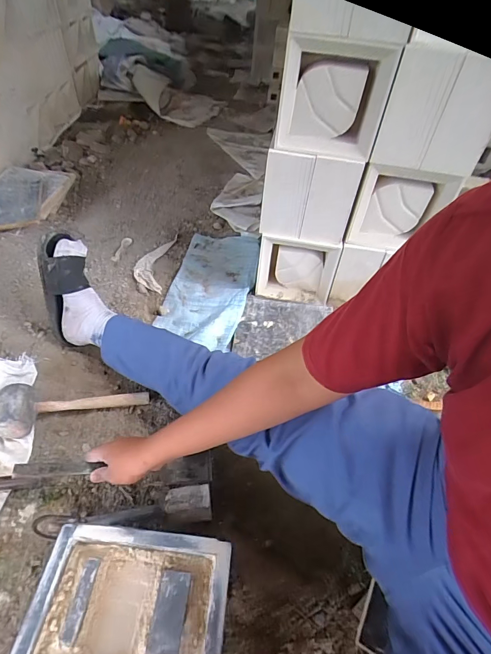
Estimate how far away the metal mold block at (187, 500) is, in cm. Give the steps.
Endpoints: (163, 503), (211, 503)
Real size ≈ 8.4 cm
Size in the image = 211 − 163 = 48 px
Focal length ≈ 370 px
Distance = focal length × real size ÷ size in the image = 370 × 8.4 ÷ 48 = 64.8 cm
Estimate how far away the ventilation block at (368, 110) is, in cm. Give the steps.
Endpoints: (346, 40), (329, 156)
Real size ≈ 25.1 cm
Size in the image = √((346 − 329)² + (156 − 40)²) = 117 px
Distance = focal length × real size ÷ size in the image = 370 × 25.1 ÷ 117 = 79.4 cm
